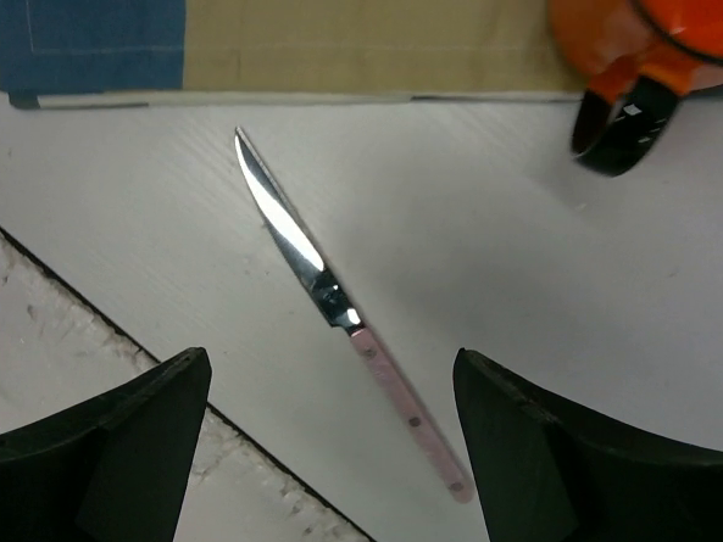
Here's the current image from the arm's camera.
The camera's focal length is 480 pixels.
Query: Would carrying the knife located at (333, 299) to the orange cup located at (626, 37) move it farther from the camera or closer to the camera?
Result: closer
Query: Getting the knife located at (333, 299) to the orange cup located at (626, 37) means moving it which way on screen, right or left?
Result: right
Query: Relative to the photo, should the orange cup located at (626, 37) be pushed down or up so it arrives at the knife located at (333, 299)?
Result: down
